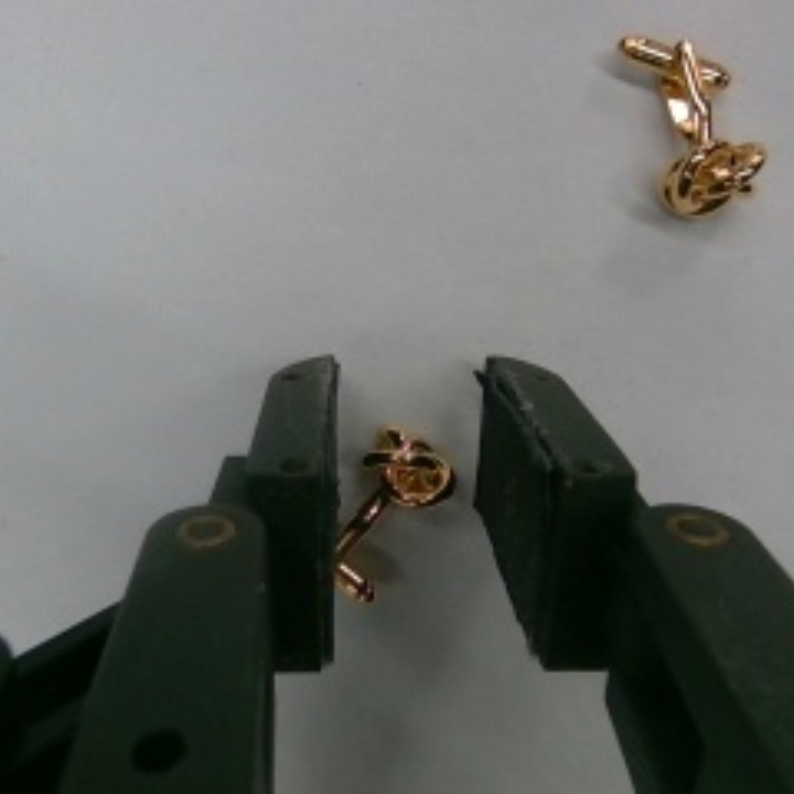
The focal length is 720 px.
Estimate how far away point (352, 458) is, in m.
0.111
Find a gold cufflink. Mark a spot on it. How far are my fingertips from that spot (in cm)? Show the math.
Where the fingertips would meet: at (425, 451), depth ≈ 11.2 cm
Gold cufflink: at (712, 173), depth ≈ 10.2 cm
Ahead = object depth - fingertip depth = 10.2 - 11.2 = -1.0 cm
Right of the fingertips ≈ 4.0 cm
Down from the fingertips ≈ -4.0 cm
Straight-line distance = √(ahead² + right² + down²) = √((-1.0)² + 4.0² + (-4.0)²) = 5.7 cm
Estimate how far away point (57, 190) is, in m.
0.110
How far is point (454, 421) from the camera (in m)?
0.110
